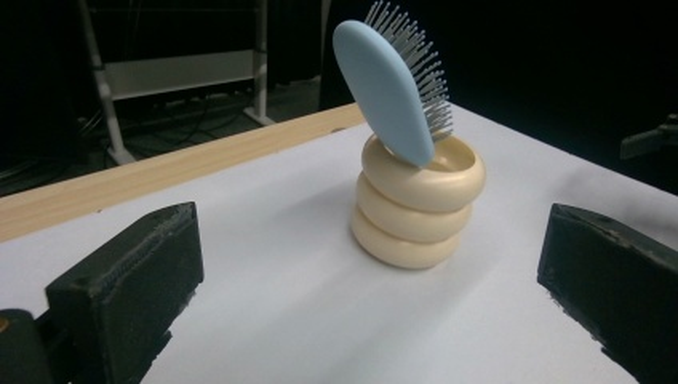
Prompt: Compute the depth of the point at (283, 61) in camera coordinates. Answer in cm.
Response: About 232.1 centimetres from the camera.

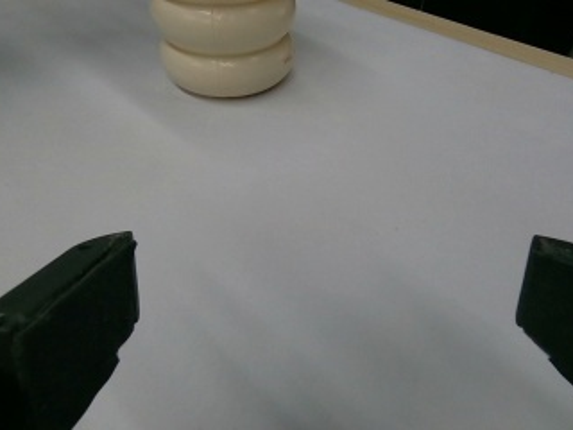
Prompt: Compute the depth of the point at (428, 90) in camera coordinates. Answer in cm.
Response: About 30.4 centimetres from the camera.

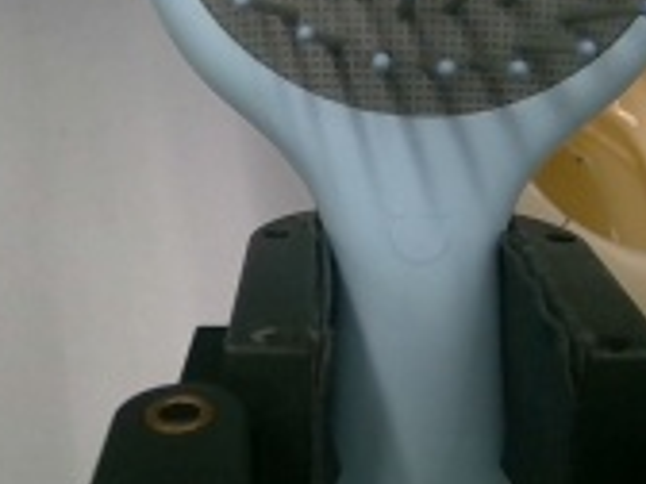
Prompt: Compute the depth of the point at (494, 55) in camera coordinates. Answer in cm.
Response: About 8.6 centimetres from the camera.

